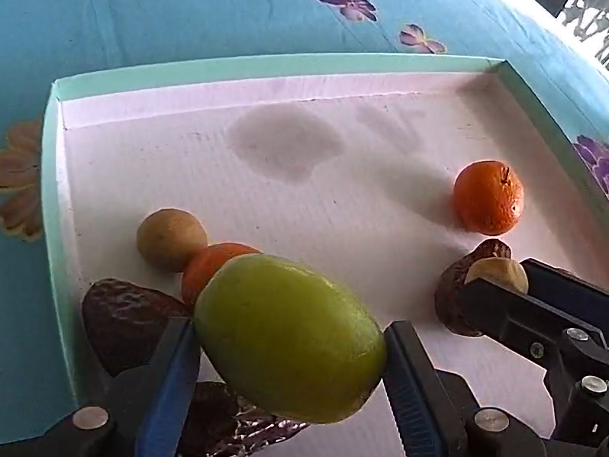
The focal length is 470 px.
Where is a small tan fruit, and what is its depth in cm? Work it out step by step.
Location: (172, 238)
Edge pixels: (146, 261), (192, 215)
Apparent size = sqrt((192 - 146)^2 + (261 - 215)^2) = 65 px
Real size: about 2.4 cm
Distance from the camera = focal length * real size / apparent size = 470 * 2.4 / 65 = 17.4 cm
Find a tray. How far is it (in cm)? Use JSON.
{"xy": [325, 162], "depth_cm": 23.2}
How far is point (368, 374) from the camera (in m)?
0.103
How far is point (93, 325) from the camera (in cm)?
13.9
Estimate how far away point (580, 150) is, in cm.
30.3
